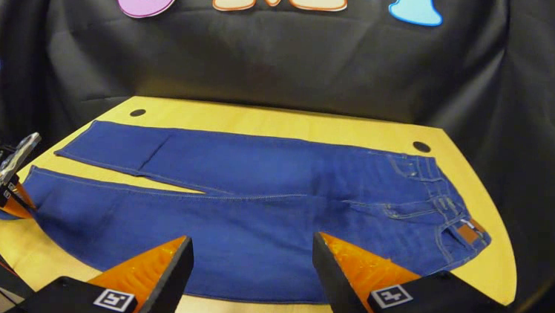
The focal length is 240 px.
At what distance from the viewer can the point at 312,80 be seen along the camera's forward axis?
2.182ft

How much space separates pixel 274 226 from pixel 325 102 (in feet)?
1.619

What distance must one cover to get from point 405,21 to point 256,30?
0.448 m

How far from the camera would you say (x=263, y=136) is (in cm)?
58.2

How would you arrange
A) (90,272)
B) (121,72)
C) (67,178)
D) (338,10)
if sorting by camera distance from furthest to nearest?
(121,72)
(338,10)
(67,178)
(90,272)

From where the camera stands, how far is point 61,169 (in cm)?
39.1

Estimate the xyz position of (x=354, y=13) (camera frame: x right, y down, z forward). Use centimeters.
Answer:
(22.8, -43.8, 52.7)

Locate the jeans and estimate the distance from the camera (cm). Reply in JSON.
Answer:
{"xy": [254, 213], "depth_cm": 36.8}

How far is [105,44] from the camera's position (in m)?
0.610

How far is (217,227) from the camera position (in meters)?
0.332

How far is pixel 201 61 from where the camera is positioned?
65.5 centimetres

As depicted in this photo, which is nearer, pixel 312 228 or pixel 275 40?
pixel 312 228

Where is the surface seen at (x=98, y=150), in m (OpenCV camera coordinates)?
(-0.445, -0.006, 0.474)

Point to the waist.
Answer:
[456,227]

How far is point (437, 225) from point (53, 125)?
147.5 cm

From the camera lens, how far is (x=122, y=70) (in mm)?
678

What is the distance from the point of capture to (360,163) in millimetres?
500

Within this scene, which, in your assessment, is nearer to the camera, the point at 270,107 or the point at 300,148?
the point at 300,148

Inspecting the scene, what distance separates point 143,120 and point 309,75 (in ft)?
1.731
